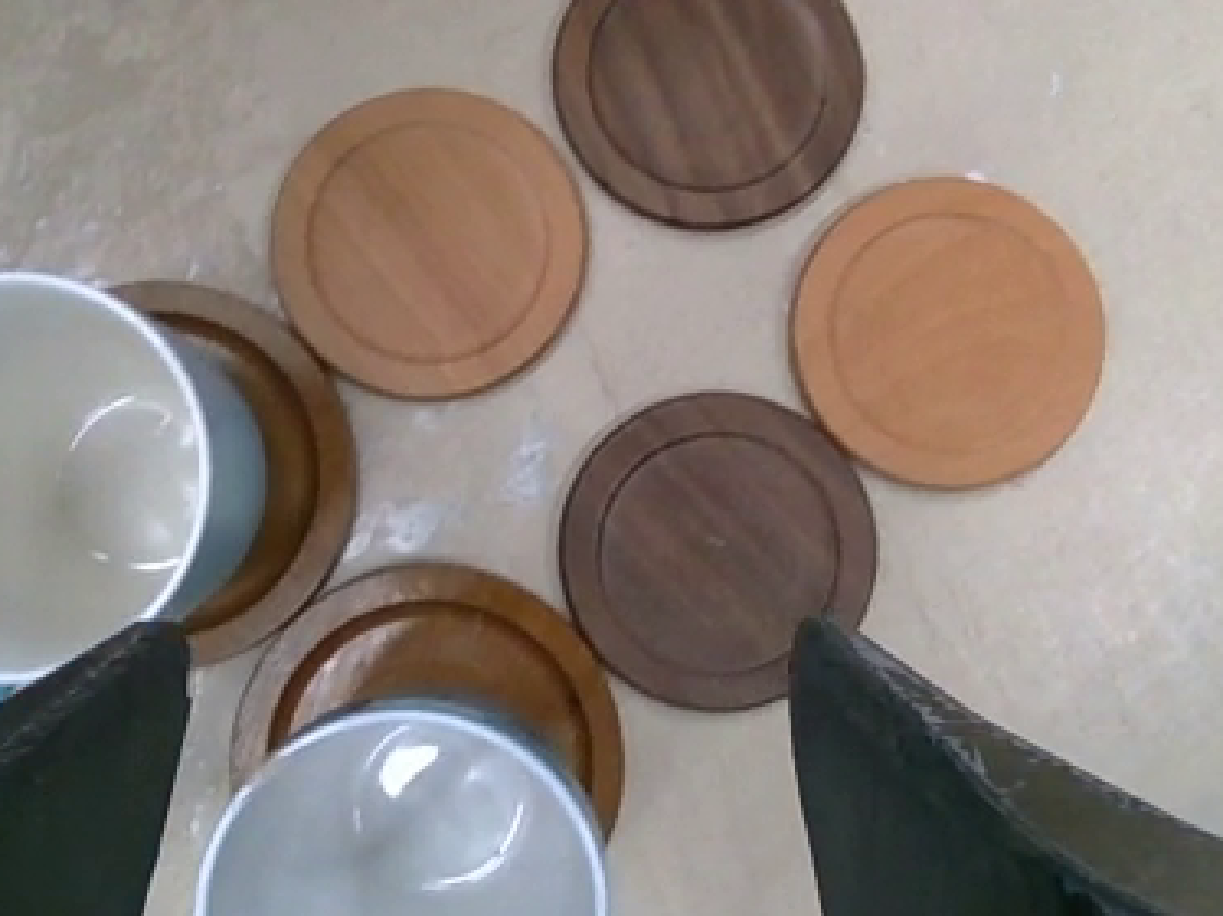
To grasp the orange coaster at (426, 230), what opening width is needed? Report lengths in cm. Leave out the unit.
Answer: 9.0
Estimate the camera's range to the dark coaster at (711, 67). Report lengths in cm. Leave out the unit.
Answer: 36.9
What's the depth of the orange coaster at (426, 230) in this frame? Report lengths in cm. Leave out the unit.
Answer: 36.5
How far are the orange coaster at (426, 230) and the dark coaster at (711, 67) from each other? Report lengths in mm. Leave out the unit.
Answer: 95
